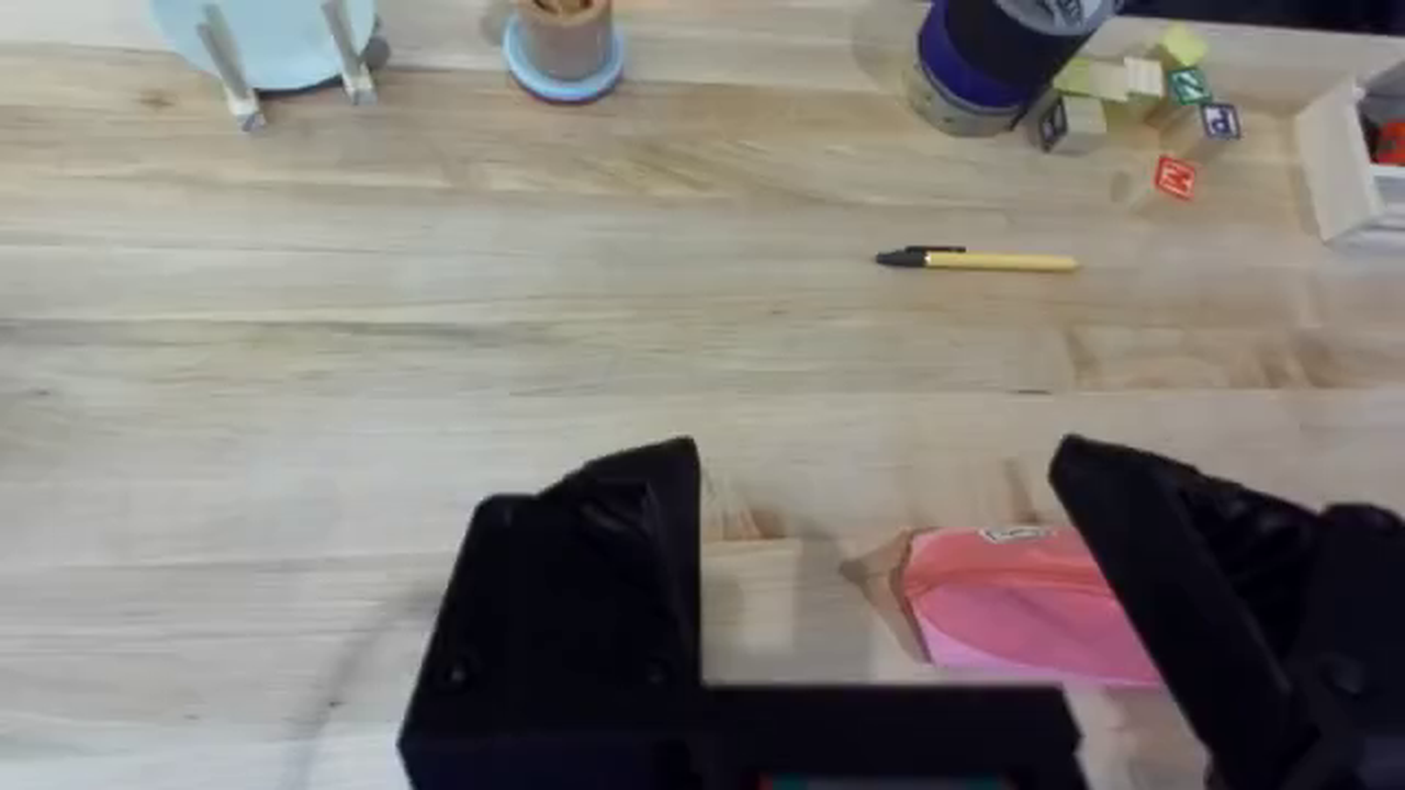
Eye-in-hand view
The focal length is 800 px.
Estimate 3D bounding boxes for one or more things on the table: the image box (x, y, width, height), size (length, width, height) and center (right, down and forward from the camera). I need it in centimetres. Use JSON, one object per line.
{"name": "blue round coaster", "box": [503, 13, 120, 90], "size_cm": [7.6, 5.1, 2.1], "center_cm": [-9.1, -21.7, 53.5]}

